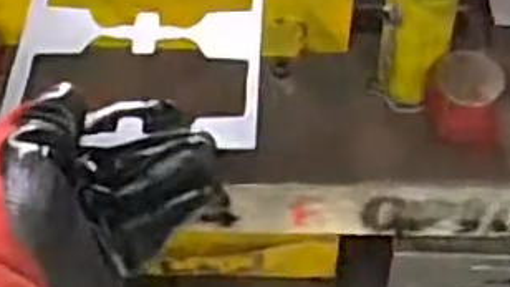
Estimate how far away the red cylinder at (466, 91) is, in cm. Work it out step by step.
Endpoints: (466, 49), (466, 144)
Actual size: about 5.4 cm
Size in pixels = 144 - 49 = 95 px
Focal length: about 1010 px
Depth = focal length * actual size / size in pixels = 1010 * 5.4 / 95 = 57.4 cm
